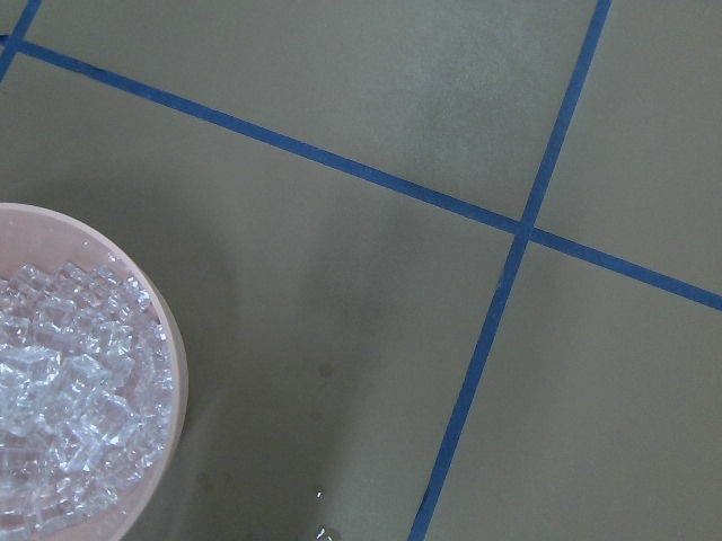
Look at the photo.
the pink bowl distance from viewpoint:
308 mm
